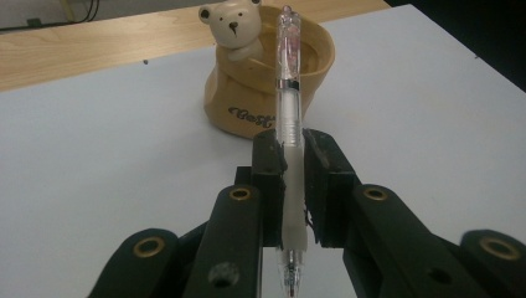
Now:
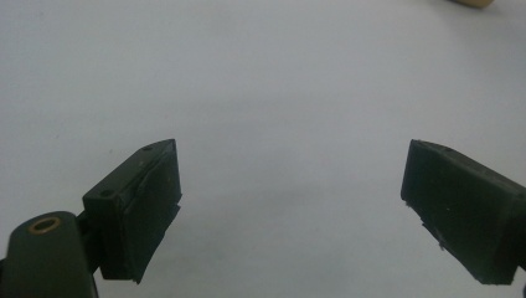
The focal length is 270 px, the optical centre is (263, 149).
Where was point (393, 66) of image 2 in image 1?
out of view
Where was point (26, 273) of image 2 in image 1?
on the gripper
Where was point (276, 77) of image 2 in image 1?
out of view
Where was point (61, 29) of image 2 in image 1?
out of view
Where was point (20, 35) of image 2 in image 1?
out of view
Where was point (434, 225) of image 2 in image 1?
on the gripper
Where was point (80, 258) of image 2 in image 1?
on the gripper
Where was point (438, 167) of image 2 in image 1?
on the gripper
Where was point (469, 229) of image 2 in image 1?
on the gripper
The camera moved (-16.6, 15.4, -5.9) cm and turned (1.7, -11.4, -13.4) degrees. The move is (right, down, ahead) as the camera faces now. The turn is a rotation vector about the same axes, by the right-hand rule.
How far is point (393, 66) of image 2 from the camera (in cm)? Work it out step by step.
In image 1: out of view, so can't triangulate
Estimated depth ≈ 21.3 cm
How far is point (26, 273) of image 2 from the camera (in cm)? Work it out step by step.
In image 1: it moves with the camera, so can't triangulate
Estimated depth ≈ 4.9 cm
